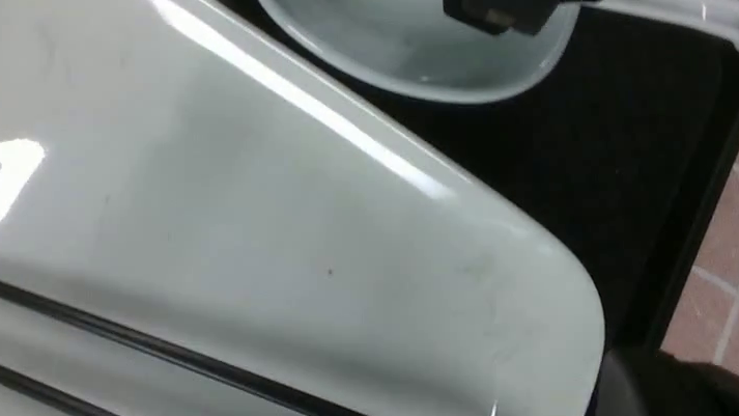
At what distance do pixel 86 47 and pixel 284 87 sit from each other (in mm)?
66

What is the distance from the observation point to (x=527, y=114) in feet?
1.131

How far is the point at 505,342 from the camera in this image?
0.315m

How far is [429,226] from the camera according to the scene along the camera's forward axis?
319 mm

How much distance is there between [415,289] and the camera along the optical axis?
1.025ft

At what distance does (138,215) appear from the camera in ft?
0.959

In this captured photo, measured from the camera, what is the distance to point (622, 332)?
13.16 inches

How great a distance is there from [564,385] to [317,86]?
12.8 cm

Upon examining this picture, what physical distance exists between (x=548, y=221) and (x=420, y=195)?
0.050 meters

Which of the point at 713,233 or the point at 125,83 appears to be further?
the point at 713,233

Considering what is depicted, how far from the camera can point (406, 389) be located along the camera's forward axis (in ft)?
0.994

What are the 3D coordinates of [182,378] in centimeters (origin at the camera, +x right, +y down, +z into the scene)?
(-5.7, 5.2, 28.4)

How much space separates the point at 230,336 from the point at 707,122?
0.202m

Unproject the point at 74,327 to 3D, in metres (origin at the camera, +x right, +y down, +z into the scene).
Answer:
(-0.089, 0.036, 0.279)

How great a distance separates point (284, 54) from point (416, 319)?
0.099m

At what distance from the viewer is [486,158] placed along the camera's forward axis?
33.6cm

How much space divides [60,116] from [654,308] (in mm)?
213

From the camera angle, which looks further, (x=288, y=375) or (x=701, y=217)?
(x=701, y=217)

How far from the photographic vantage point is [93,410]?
27.4cm

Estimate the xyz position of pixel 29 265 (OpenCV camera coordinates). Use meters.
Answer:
(-0.103, 0.017, 0.279)

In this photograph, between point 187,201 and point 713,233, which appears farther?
point 713,233
